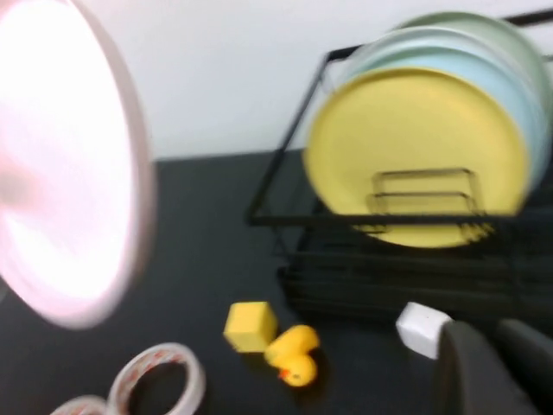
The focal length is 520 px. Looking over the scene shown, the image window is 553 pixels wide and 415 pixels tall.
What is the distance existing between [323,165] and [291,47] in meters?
0.244

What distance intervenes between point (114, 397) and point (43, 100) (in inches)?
12.22

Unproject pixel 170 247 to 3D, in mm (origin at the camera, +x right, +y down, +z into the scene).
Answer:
(-130, 36, 659)

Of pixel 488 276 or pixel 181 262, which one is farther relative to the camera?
pixel 181 262

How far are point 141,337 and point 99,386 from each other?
0.062m

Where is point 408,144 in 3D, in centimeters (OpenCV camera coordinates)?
(12.2, -6.8, 47.7)

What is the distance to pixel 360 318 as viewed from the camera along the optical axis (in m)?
0.502

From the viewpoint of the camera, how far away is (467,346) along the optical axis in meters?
0.101

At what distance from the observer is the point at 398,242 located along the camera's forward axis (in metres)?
0.518

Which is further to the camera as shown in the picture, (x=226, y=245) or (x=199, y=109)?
(x=199, y=109)

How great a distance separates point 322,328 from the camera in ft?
1.663

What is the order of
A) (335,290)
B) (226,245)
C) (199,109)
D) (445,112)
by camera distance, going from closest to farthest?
(445,112) → (335,290) → (226,245) → (199,109)

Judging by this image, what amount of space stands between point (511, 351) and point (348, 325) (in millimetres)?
402

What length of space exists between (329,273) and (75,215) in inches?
11.43

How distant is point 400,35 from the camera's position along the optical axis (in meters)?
0.444

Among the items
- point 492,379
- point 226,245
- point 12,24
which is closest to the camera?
point 492,379

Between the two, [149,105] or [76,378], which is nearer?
[76,378]

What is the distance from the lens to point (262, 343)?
19.63 inches

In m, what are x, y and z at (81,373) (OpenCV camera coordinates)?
(-0.204, 0.164, 0.559)

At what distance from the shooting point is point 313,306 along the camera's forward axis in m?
0.525

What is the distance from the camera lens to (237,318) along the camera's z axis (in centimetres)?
50.8

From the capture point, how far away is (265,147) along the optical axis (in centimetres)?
83.2

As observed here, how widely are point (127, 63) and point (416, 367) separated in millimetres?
592
